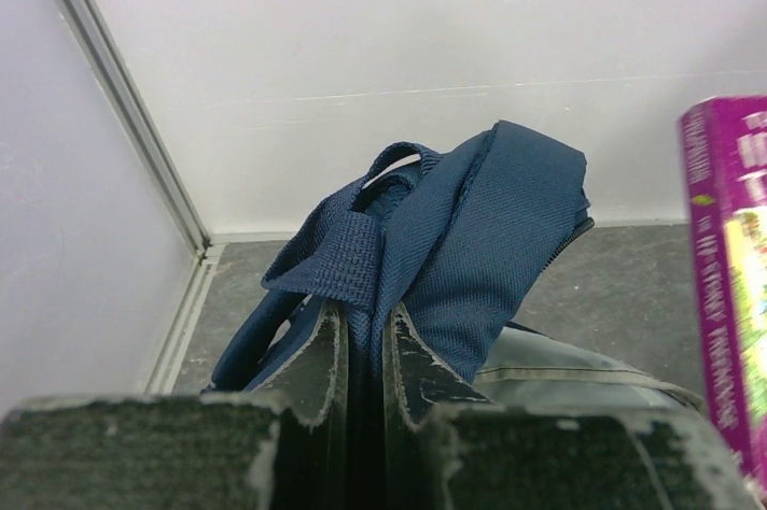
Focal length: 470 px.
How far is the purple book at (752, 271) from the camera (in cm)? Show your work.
Real span ≈ 19.2 cm
Edges: (752, 97), (752, 481)
Span in the image = 481 - 97 = 384 px
Distance from the camera = focal length × real span / span in the image = 470 × 19.2 / 384 = 23.5 cm
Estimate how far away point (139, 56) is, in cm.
61.5
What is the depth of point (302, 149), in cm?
70.8
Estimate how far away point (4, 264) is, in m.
0.465
